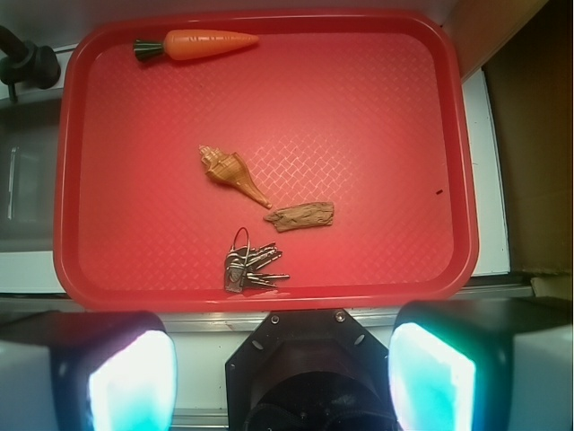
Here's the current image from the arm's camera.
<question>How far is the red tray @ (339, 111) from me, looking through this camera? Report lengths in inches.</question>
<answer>The depth is 11.9 in.</answer>
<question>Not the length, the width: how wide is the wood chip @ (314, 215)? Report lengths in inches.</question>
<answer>It's about 0.9 in across.</answer>
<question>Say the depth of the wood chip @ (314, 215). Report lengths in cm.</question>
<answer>28.8 cm, roughly.</answer>
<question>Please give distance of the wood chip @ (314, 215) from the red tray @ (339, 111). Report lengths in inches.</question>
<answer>Roughly 4.4 in in a straight line.</answer>
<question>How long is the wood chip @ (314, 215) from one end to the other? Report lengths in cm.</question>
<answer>6.4 cm or so.</answer>
